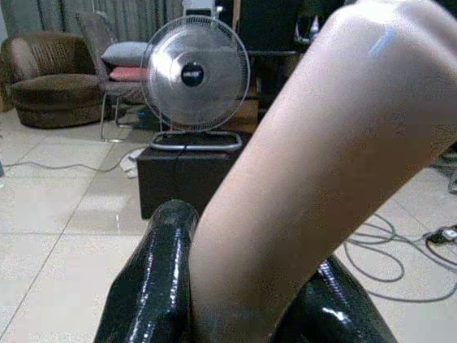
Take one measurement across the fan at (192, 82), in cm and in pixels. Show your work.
Physical size ≈ 40.6 cm
Opposite edges: (141, 82), (248, 82)
Size in the image = 248 - 141 = 107 px
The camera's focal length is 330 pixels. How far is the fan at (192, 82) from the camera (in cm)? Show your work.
Depth = focal length · physical size / size in the image = 330 · 40.6 / 107 = 125.2 cm
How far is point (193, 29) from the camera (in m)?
1.17
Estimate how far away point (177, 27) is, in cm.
117.9
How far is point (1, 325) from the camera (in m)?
0.92
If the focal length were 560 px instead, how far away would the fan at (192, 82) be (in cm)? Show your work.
Depth = focal length · physical size / size in the image = 560 · 40.6 / 107 = 212.5 cm
